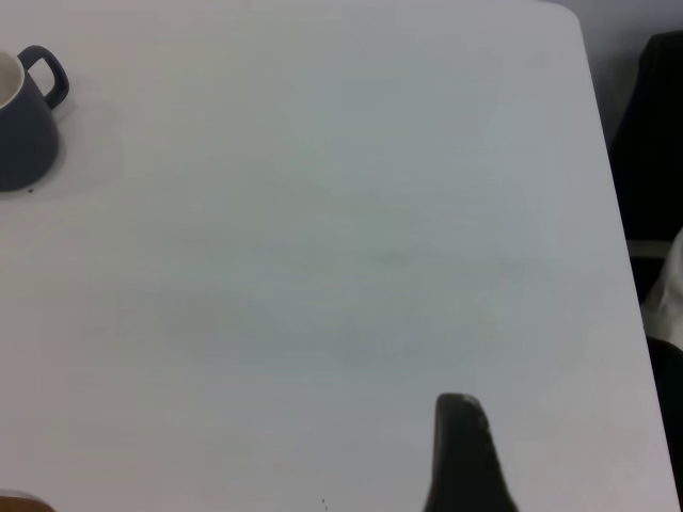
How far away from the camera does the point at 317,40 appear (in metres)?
0.663

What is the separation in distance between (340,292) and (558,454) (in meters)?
0.199

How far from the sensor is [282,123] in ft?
1.982

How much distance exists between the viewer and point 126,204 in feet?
1.797

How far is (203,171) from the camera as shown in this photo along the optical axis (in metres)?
0.570

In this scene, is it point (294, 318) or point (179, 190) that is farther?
point (179, 190)

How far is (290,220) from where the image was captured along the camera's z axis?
551mm

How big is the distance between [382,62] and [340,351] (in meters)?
0.315

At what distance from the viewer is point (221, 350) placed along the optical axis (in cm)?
48.9

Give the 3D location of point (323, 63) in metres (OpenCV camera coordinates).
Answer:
(-0.012, -0.197, 0.647)

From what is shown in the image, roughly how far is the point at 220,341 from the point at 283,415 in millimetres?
75

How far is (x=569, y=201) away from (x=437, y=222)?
0.124m

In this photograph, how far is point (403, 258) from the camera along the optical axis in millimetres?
540

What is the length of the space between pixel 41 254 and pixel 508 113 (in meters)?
0.437

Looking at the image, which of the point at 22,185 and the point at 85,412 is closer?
the point at 85,412

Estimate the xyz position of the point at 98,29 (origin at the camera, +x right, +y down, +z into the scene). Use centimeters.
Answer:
(-23.4, -23.0, 64.7)

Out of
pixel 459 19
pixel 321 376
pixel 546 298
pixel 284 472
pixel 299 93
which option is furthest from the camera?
pixel 459 19

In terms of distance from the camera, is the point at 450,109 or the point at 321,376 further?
the point at 450,109

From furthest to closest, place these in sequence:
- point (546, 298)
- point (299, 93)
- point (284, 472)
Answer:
point (299, 93), point (546, 298), point (284, 472)

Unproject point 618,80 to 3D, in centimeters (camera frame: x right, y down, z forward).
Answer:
(37.8, -24.2, 87.6)

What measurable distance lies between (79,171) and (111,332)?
0.158 meters

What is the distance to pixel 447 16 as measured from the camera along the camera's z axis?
0.693 metres

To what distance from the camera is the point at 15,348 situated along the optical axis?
1.571 feet
